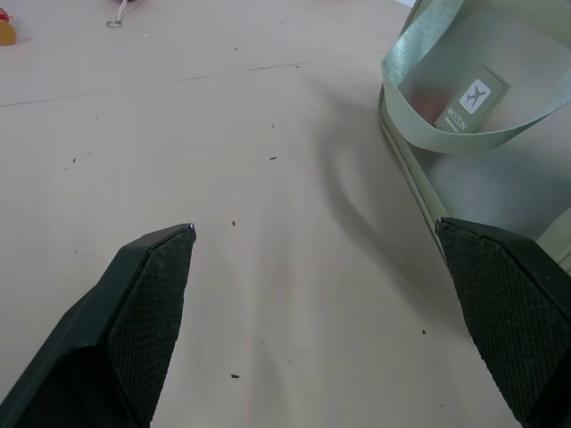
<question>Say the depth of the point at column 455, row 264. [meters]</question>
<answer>Approximately 0.093 m.</answer>
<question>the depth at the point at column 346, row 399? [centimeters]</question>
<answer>The camera is 15.0 cm from the point at column 346, row 399.</answer>
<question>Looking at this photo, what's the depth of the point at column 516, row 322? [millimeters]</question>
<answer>Depth: 68 mm.</answer>
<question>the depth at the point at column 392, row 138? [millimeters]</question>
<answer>316 mm.</answer>
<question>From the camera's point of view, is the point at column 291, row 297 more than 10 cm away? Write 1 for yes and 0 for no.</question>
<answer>1</answer>
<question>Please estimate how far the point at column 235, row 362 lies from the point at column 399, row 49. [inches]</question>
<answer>Around 8.3 in.</answer>
